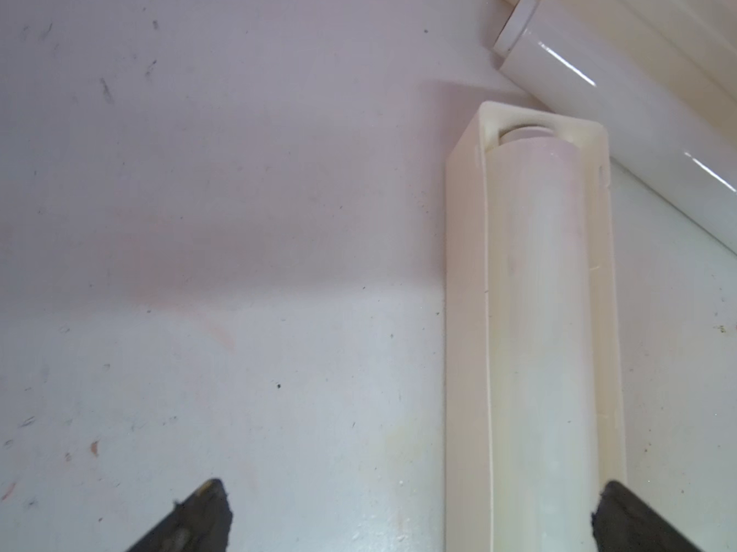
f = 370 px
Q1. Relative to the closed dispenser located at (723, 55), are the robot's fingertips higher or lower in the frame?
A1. The robot's fingertips are lower in the frame.

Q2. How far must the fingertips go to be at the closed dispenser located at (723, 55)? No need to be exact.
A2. Something like 37 centimeters.

